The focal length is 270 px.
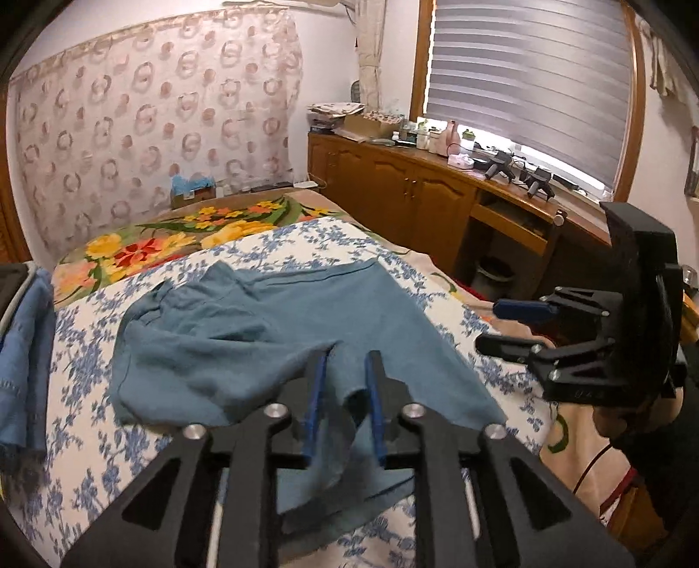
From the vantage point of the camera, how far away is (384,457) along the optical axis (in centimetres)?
6.3

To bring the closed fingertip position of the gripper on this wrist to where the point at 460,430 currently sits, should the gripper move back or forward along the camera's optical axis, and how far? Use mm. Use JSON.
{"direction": "back", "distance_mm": 60}

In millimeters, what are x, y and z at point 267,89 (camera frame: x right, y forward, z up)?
(-594, 1516, 1491)

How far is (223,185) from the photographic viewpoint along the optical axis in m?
1.79

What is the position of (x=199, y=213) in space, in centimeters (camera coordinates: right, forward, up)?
(-72.1, 113.1, 37.3)

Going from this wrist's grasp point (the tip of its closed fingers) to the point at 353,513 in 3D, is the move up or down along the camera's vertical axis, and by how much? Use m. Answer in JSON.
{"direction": "down", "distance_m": 0.121}

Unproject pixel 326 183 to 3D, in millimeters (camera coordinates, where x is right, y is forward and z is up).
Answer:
(-171, 2058, 868)

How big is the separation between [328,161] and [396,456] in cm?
214.1

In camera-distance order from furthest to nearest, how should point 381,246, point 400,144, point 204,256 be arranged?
point 400,144, point 381,246, point 204,256

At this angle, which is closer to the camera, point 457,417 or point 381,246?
point 457,417

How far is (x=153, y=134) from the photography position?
1247 millimetres

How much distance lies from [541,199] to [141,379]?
153.9cm

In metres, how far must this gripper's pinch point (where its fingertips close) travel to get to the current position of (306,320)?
0.15

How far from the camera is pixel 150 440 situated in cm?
15.6

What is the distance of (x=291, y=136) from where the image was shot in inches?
75.48

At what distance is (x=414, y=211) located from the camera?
1440mm

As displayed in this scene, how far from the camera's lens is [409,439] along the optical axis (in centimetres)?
6.7

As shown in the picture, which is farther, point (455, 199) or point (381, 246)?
point (455, 199)

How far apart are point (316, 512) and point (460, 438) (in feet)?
0.45

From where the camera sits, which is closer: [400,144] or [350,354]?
[350,354]

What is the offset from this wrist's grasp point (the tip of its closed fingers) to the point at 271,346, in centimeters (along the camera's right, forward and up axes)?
(-6.6, 9.5, -1.4)

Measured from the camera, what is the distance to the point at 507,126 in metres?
1.17

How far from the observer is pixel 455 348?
263 mm

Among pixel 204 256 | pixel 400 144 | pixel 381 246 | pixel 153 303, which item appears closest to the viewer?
pixel 153 303

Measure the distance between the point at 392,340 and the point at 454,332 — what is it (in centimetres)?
7.9

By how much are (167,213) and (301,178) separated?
4.417ft

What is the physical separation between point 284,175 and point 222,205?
3.108ft
